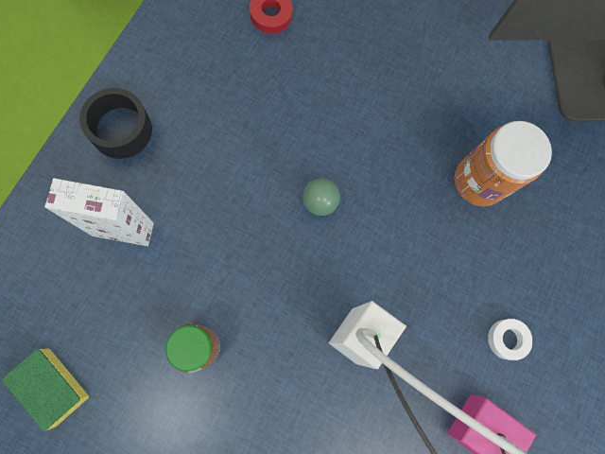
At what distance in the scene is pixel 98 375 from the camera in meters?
0.730

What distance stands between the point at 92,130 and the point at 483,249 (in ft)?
2.078

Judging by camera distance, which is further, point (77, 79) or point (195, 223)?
point (77, 79)

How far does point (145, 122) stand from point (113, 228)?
188 millimetres

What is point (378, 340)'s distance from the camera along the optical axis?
1.959 feet

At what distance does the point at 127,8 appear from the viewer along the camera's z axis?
5.596 feet

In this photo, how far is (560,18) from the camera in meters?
0.712

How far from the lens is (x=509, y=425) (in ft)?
2.284

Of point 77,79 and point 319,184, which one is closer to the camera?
point 319,184

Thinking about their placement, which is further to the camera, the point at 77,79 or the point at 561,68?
the point at 77,79

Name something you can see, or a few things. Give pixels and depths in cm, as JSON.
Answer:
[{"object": "monitor", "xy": [596, 61], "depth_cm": 88.7}, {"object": "box", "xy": [99, 211], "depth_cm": 60.8}, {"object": "ball", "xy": [321, 197], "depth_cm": 75.2}]

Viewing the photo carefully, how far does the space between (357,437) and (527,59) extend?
27.04 inches

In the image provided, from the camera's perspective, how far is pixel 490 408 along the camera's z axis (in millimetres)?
699

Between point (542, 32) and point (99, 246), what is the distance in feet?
2.369

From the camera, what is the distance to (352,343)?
2.017ft

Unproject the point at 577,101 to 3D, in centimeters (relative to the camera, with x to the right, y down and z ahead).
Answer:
(46.4, -21.2, 86.7)

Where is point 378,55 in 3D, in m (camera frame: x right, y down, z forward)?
(0.129, -0.291, 0.872)

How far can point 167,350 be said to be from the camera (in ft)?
2.082
